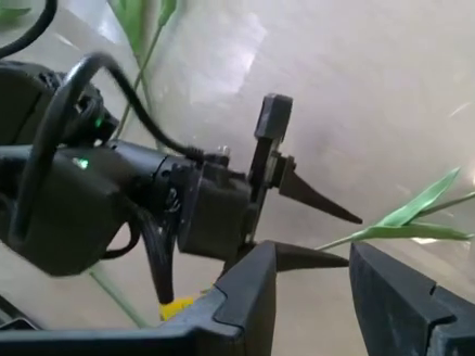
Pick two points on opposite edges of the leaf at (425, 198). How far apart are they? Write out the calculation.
Physical span: about 7.2 cm
Endpoints: (387, 226), (456, 177)
Apparent span = sqrt((456 - 387)^2 + (226 - 177)^2) = 85 px
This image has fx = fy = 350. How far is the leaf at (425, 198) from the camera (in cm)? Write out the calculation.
Depth = focal length * physical span / apparent span = 350 * 7.2 / 85 = 29.6 cm
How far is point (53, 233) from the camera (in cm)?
18.3
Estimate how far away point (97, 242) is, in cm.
18.5
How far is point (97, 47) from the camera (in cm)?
40.1
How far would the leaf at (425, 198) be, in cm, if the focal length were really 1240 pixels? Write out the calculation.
Depth = focal length * physical span / apparent span = 1240 * 7.2 / 85 = 105.0 cm
